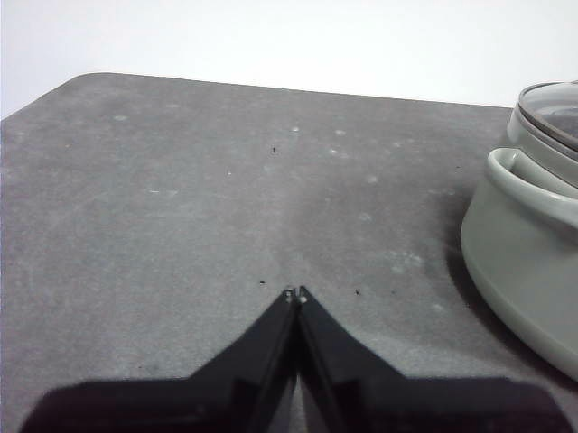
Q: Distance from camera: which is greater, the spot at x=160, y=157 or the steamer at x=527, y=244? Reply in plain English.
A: It's the spot at x=160, y=157.
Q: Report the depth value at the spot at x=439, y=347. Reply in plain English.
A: Depth: 27.5 cm.
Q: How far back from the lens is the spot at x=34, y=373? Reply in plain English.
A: Looks like 23.3 cm.
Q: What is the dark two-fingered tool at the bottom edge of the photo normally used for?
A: It is used for gripping and picking things up.
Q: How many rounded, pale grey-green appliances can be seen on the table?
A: One
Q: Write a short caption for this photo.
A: Gripper above a mostly bare grey table
